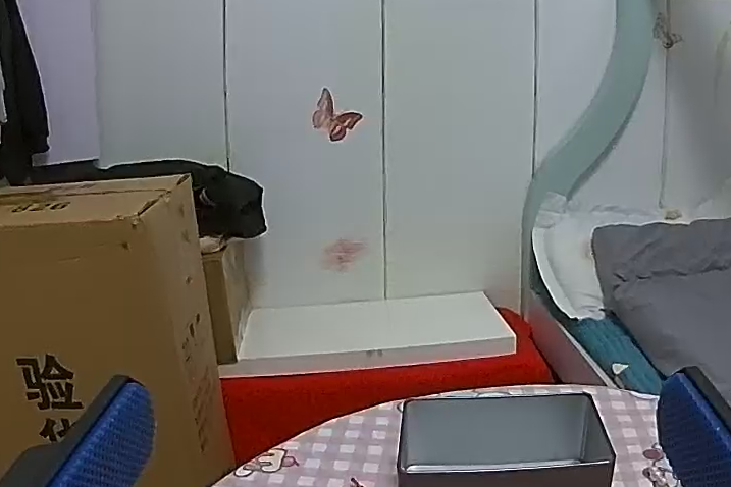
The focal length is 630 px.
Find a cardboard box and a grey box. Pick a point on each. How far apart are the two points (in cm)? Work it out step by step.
Cardboard box: pixel (224, 254), depth: about 131.6 cm
Grey box: pixel (530, 484), depth: about 36.9 cm
Gap in the image plane: about 47.7 cm
Depth gap = 131.6 - 36.9 = 94.7 cm
Straight-line distance = sqrt(gap in the image plane^2 + depth gap^2) = sqrt(47.7^2 + 94.7^2) = 106.0 cm
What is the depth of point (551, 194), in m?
1.647
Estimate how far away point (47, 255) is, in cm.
82.7
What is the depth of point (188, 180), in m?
1.132
